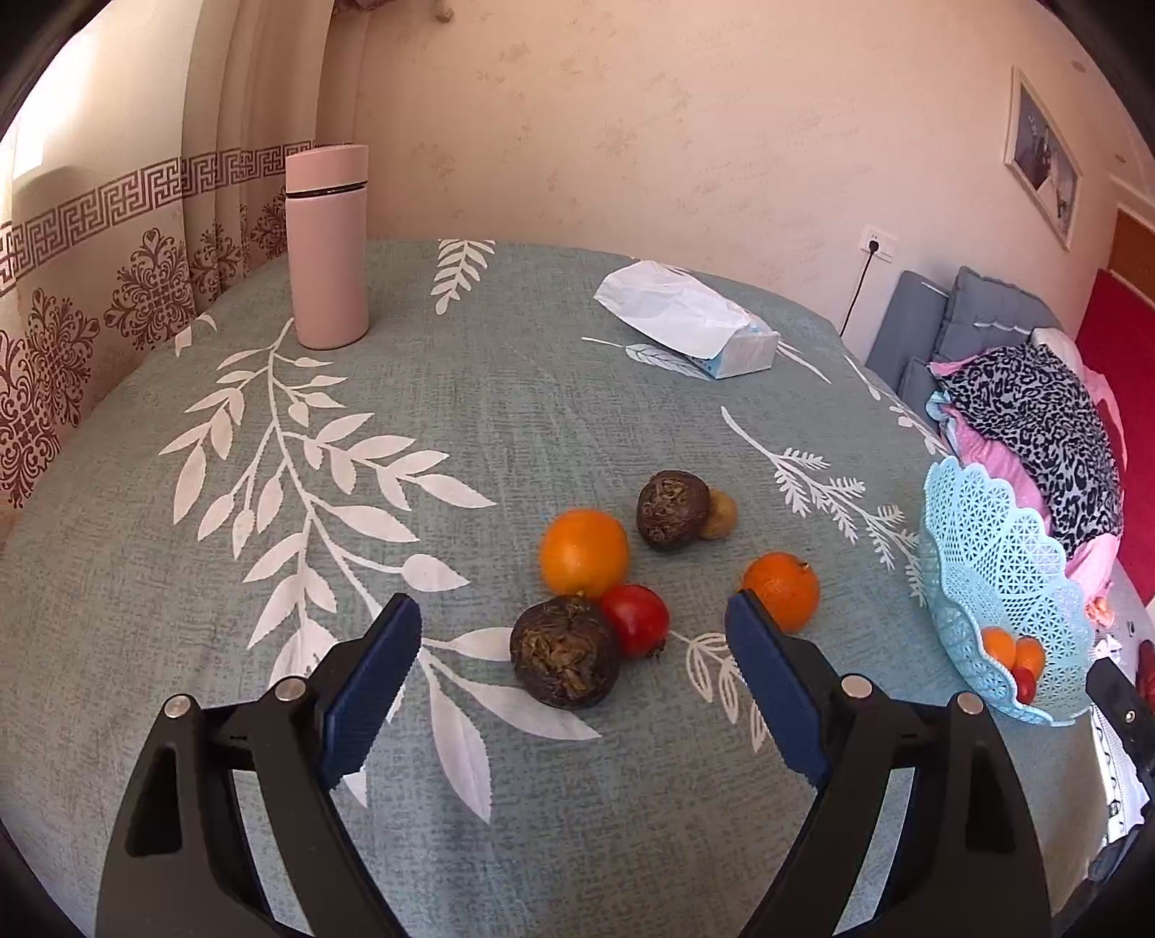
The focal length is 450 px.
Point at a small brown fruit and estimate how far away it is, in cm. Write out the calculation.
Position in the image: (720, 514)
Edge pixels: (717, 539), (726, 493)
Size in the image = sqrt((726 - 717)^2 + (539 - 493)^2) = 47 px
Physical size ≈ 2.4 cm
Depth = focal length * physical size / size in the image = 450 * 2.4 / 47 = 23.0 cm
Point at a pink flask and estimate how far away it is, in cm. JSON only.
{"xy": [326, 246], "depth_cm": 25.6}
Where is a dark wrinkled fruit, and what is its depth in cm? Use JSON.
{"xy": [564, 654], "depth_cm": 14.1}
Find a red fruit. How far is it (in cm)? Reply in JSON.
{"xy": [634, 618], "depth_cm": 16.1}
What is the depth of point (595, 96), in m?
0.743
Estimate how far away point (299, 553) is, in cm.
17.4
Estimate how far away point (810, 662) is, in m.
0.076
